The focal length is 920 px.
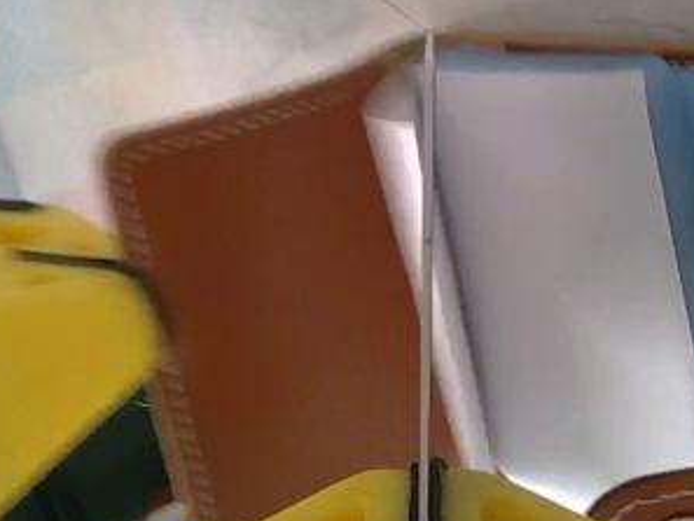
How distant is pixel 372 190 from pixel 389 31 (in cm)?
5.0

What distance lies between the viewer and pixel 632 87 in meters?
0.123

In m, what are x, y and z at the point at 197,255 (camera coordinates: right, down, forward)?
(-0.024, -0.001, 0.153)

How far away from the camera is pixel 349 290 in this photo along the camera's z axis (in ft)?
0.541

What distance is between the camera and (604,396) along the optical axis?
15.2 cm

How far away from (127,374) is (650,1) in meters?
0.098

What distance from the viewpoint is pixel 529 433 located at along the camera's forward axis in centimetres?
17.1

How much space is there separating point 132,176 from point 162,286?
0.060 ft

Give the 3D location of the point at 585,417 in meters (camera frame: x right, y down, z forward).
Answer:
(0.041, 0.027, 0.158)

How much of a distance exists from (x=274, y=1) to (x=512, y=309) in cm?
11.7

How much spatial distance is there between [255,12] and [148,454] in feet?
1.001

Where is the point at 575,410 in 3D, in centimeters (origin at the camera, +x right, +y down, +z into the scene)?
(4.0, 2.6, 15.8)

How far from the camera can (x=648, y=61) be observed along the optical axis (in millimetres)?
127

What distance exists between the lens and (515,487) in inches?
3.39

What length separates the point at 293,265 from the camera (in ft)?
0.523

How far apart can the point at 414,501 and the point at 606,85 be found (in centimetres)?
7.0

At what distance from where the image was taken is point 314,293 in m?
0.162

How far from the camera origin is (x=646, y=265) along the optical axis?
0.439 feet
